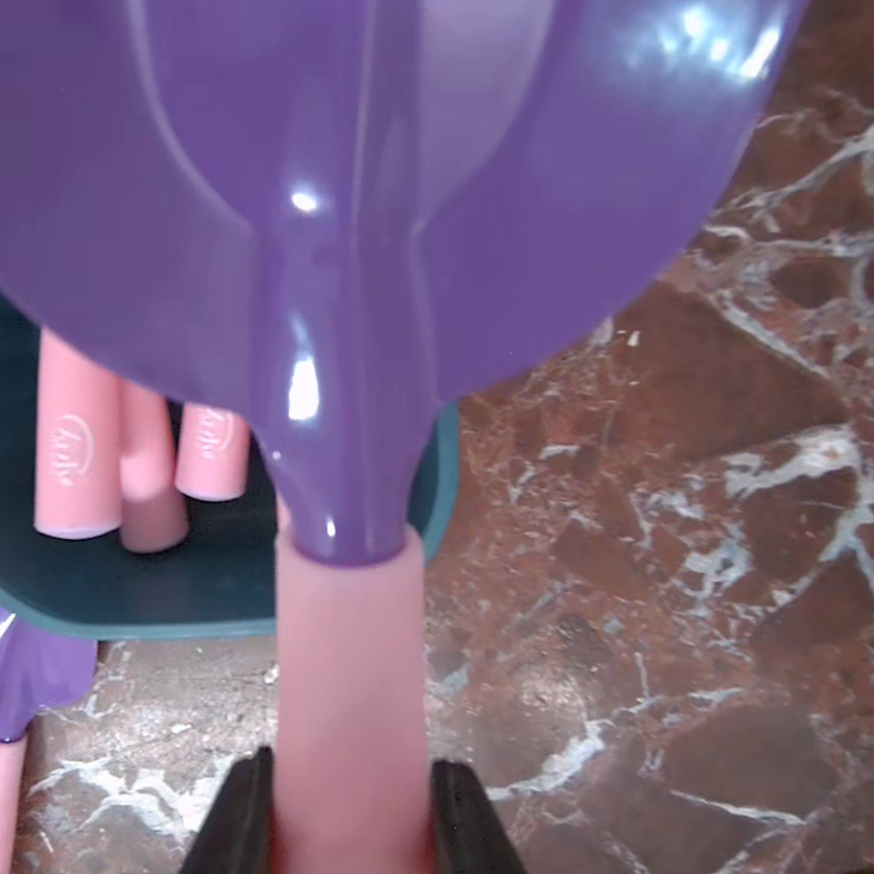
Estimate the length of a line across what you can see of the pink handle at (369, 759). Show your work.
Real size ~ 1.8 cm
Edges: (275, 759), (427, 759)
Size in the image = 427 - 275 = 152 px
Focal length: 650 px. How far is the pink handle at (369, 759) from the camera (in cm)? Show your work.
Depth = focal length * real size / size in the image = 650 * 1.8 / 152 = 7.7 cm
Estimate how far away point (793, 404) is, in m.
0.25
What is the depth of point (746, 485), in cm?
25.7
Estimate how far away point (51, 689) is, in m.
0.28
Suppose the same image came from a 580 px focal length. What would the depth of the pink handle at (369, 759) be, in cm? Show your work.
Depth = focal length * real size / size in the image = 580 * 1.8 / 152 = 6.9 cm
